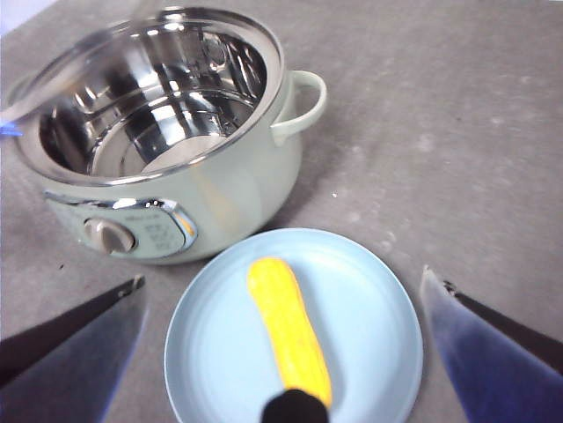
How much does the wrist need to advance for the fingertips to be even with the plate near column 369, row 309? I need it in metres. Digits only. 0.167
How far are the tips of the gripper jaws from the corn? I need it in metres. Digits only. 0.179
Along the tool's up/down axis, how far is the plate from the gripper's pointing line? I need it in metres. down 0.127
